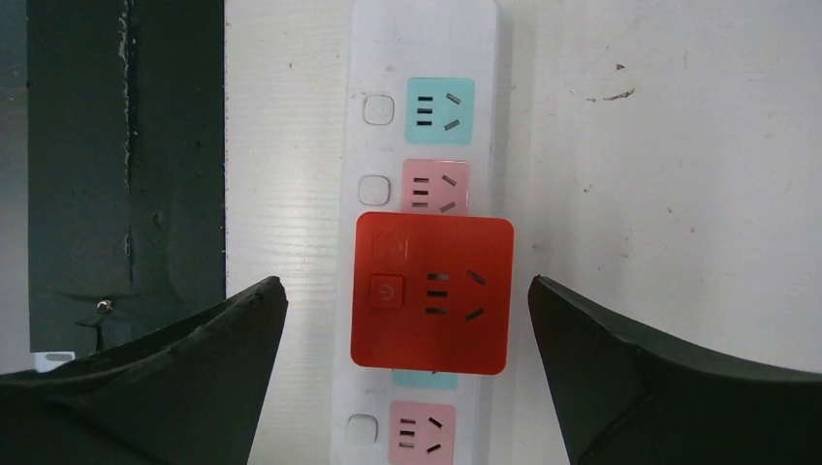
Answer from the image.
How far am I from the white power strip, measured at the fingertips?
4.2 inches
